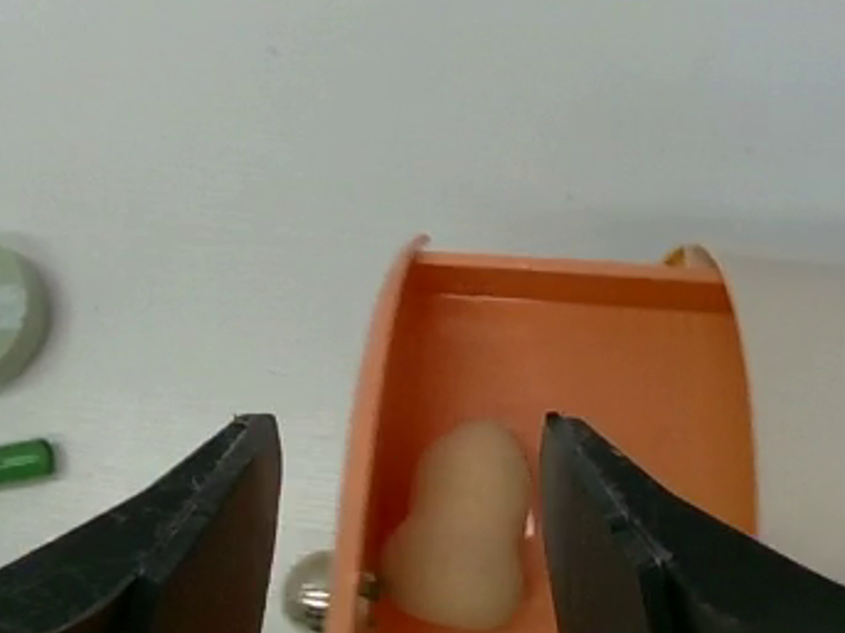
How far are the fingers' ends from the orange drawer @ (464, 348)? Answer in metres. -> 0.140 m
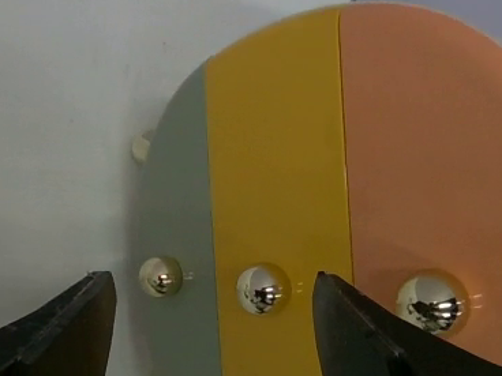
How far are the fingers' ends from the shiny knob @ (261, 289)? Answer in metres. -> 0.075 m
